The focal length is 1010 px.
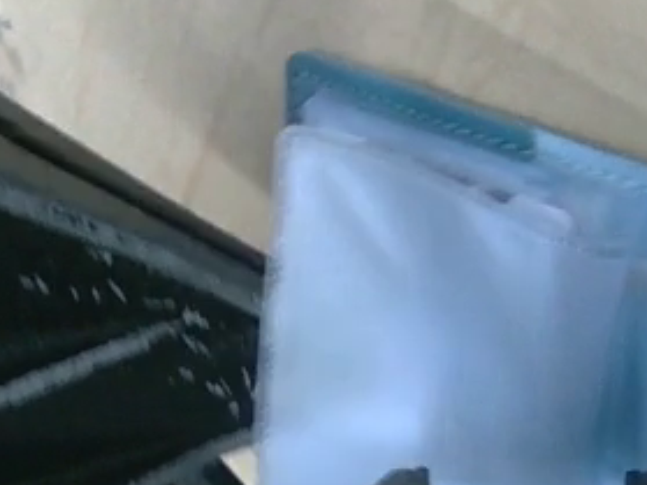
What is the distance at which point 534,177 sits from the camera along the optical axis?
14.1cm

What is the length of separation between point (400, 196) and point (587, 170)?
0.027m

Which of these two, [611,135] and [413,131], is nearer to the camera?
[611,135]

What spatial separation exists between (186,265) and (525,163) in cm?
4.9

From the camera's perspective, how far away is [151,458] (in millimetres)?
155

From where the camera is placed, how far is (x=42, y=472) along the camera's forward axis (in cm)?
14.9

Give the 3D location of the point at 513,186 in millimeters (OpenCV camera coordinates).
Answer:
(27, -8, 140)

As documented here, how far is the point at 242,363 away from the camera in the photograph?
15.6 cm

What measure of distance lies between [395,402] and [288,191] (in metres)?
0.036

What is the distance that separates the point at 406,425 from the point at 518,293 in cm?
3.0

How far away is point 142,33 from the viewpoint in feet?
0.744

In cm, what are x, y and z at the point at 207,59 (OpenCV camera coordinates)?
(-2.1, -3.5, 20.9)

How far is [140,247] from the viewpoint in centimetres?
14.0

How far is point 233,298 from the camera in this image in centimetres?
14.9

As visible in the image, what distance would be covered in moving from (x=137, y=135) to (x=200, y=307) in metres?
0.101

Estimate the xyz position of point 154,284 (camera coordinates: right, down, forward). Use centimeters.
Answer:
(-2.2, 0.6, 14.4)

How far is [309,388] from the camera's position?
0.522 ft

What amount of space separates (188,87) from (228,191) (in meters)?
0.022

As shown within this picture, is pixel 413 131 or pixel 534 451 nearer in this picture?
pixel 534 451

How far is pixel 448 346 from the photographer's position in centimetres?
14.5
